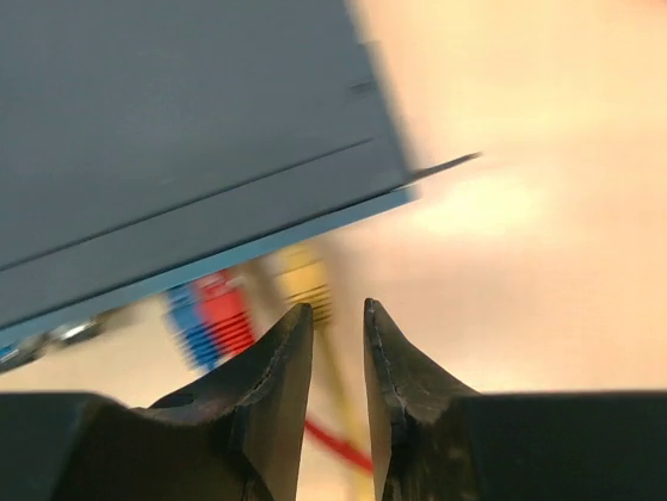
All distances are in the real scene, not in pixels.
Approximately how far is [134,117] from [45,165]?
27mm

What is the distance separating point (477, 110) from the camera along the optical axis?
176 mm

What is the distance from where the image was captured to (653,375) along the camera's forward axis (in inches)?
7.23

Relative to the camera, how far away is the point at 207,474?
0.054 m

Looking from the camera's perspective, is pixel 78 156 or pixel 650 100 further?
pixel 650 100

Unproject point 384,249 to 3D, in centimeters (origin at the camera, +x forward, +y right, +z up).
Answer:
(17.9, 2.0, 0.0)

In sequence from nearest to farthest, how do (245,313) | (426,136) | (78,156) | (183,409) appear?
1. (183,409)
2. (78,156)
3. (245,313)
4. (426,136)

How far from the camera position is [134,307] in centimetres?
17.8

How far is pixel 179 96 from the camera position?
5.11 inches

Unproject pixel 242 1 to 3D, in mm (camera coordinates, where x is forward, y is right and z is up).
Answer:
(128, -24, 67)

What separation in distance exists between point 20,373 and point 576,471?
0.200 metres

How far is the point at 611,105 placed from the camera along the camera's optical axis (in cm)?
17.7

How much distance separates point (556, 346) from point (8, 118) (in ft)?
0.647

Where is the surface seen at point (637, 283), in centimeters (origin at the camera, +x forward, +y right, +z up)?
(18.1, 12.2, -1.3)

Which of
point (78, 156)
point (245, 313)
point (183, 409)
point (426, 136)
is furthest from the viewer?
point (426, 136)

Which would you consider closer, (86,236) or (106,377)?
(86,236)

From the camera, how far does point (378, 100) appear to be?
5.20 inches

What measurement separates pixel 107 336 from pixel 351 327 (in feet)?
0.298

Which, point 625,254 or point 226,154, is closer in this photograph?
point 226,154

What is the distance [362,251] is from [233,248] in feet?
0.189

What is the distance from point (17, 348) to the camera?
0.146m

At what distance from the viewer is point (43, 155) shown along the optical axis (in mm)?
130
